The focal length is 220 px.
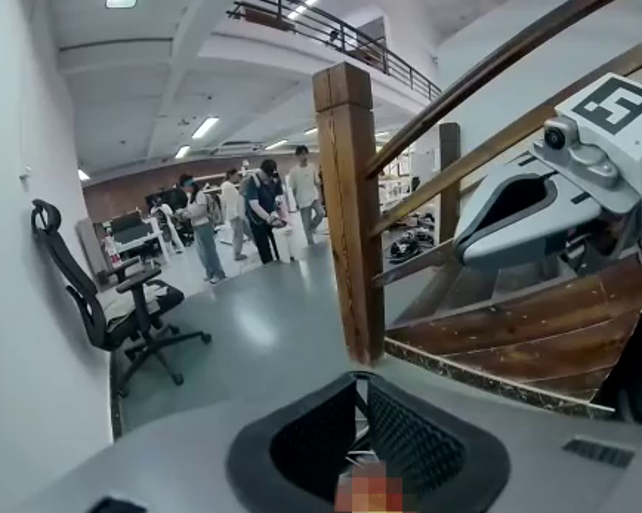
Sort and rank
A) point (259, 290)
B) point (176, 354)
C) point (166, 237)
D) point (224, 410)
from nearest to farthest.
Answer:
point (224, 410), point (176, 354), point (259, 290), point (166, 237)

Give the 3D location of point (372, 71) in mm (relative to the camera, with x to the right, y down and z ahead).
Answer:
(774, -3305, 3272)

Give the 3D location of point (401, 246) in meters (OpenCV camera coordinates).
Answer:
(0.867, -0.120, 2.304)

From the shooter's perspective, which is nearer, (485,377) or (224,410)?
(485,377)

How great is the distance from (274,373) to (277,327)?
1.423 ft

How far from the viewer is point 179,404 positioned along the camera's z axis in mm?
967

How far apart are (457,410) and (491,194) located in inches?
38.80

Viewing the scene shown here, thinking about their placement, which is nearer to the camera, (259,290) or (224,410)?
(224,410)

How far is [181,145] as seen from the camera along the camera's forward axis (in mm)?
5089

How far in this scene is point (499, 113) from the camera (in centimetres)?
123.5

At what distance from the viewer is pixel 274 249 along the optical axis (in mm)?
3108

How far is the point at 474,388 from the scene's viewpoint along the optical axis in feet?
2.502

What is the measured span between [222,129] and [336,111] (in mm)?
5298

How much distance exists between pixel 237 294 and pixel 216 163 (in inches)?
210.55

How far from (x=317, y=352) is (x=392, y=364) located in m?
0.436

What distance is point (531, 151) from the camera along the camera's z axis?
0.445 feet

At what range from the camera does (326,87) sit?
0.679m

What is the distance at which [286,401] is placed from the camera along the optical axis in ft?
3.086

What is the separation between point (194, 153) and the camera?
226.81 inches

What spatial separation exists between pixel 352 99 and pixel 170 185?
6757mm

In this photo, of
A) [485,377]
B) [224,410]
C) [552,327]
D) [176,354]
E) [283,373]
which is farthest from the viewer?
[176,354]

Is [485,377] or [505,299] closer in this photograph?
[505,299]

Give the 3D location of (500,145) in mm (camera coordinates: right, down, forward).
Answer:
(441, -294, 423)
